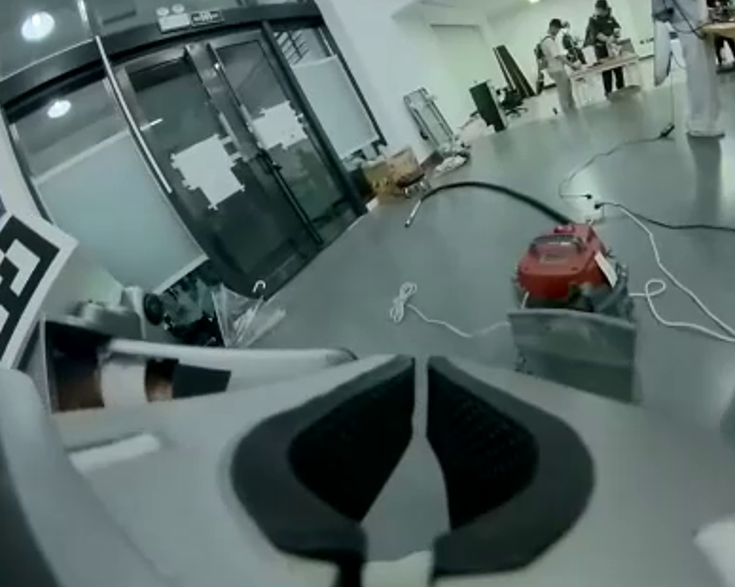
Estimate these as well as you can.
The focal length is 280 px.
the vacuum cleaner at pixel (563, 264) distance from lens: 1.9 feet.
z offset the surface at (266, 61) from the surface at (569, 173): 2.4 feet.
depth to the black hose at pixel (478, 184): 7.6 feet.
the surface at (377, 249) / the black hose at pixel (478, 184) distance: 3.6 feet.
